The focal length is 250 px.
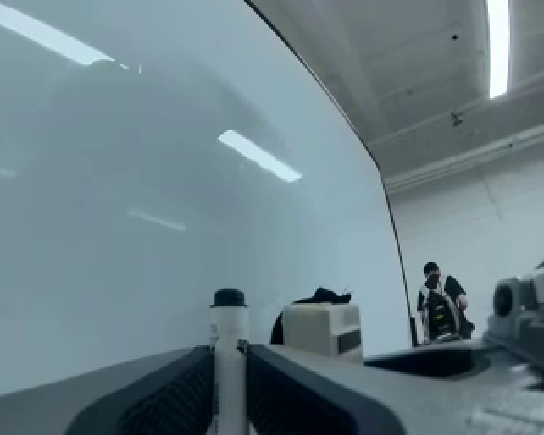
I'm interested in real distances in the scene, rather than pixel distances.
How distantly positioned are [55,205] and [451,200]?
13.265 feet

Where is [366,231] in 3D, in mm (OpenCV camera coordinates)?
(195, 28, 527)

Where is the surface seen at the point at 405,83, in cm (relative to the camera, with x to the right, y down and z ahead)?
(163.8, -155.0, 277.3)

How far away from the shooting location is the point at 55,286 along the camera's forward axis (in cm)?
8.4

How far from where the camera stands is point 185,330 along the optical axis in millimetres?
137

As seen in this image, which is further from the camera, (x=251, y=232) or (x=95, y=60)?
(x=251, y=232)

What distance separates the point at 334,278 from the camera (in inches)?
13.00

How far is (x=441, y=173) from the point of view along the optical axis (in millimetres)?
3436

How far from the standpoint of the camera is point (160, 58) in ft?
0.545

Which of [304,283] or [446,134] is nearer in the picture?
[304,283]

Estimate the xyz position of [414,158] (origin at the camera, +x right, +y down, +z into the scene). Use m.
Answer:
(2.082, -0.836, 3.573)

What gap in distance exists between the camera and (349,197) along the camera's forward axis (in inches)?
18.77

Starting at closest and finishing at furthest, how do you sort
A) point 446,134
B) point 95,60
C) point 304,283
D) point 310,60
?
point 95,60 → point 304,283 → point 310,60 → point 446,134

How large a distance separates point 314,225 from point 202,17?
0.896 feet

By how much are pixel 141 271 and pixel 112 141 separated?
7.6 centimetres

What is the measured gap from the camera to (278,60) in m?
0.374

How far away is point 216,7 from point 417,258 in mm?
3604

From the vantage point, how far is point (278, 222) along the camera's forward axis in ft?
0.809

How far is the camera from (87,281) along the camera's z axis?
3.83 inches

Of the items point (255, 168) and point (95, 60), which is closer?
point (95, 60)

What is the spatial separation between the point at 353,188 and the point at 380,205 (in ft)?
0.882

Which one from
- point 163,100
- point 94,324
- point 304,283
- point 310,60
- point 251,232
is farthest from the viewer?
point 310,60

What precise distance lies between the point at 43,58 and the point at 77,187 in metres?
0.081
